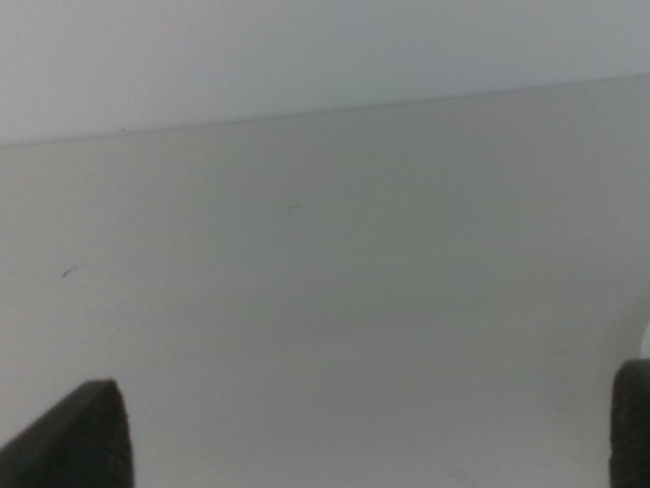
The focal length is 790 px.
<question>Let me know the depth of pixel [456, 359]. Use metres.</question>
<answer>0.461 metres</answer>
<question>depth from camera for pixel [493, 439]
Use metres.</question>
<answer>0.418 metres</answer>
<question>From the camera, how far is pixel [394, 280], in metres?</question>
<answer>0.510 metres</answer>
